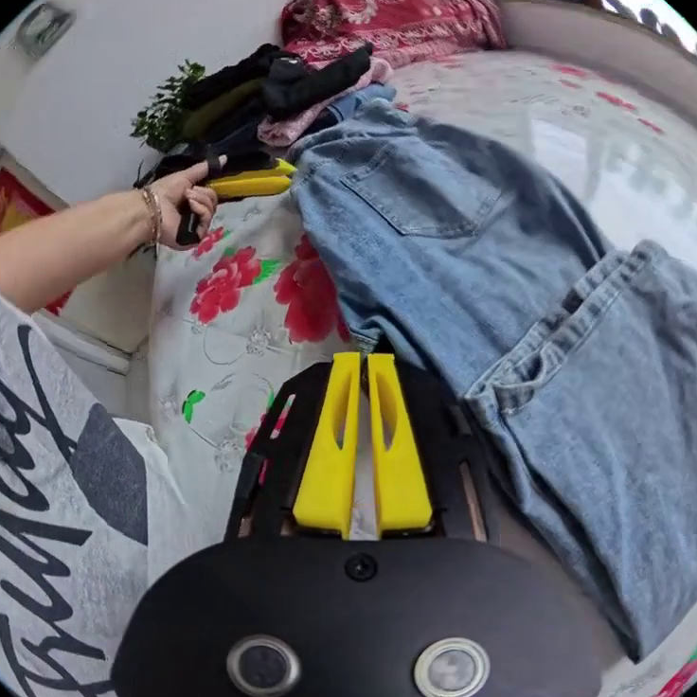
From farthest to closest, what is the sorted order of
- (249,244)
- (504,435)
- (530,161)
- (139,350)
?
(139,350)
(249,244)
(530,161)
(504,435)

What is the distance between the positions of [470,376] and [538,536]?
0.105 m

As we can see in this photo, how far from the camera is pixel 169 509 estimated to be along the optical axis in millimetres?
184

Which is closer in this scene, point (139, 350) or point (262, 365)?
point (262, 365)

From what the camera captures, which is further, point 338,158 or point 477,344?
point 338,158

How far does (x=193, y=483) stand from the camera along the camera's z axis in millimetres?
201

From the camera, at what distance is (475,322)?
0.161 m

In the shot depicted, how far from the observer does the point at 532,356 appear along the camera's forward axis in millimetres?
139

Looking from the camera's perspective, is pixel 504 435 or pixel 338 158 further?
pixel 338 158

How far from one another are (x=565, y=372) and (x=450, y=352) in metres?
0.076

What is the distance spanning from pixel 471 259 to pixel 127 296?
6.719 feet

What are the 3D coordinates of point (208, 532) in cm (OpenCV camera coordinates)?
(-12.0, 15.4, 17.4)

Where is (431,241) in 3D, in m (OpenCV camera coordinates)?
(0.067, -0.088, 0.202)

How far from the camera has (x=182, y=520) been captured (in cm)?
18.1

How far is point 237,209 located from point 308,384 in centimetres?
44.8

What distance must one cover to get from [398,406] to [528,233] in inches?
7.84

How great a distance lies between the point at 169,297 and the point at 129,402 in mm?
1863

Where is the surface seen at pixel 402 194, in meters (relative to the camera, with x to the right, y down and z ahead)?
(0.049, -0.145, 0.225)

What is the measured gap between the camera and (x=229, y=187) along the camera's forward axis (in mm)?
256

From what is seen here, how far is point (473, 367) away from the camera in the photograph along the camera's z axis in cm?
14.7

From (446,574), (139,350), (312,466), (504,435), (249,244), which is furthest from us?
(139,350)

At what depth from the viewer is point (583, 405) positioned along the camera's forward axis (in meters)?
0.118

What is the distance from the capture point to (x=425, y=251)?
0.640 ft
